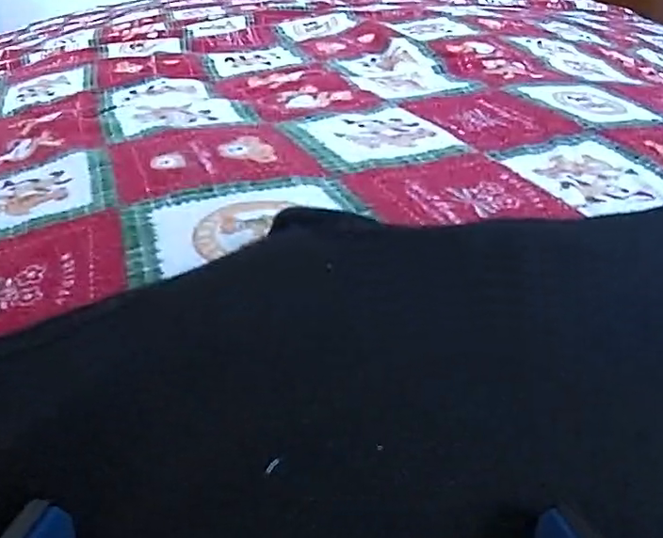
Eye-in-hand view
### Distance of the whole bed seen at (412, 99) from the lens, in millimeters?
374 millimeters

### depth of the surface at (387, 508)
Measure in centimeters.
10.7 centimeters

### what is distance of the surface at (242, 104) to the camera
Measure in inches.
14.4 inches

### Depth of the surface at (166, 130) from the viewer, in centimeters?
32.0 centimeters

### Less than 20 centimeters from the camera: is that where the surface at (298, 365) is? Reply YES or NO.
YES

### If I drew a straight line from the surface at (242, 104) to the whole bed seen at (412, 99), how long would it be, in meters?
0.112 meters

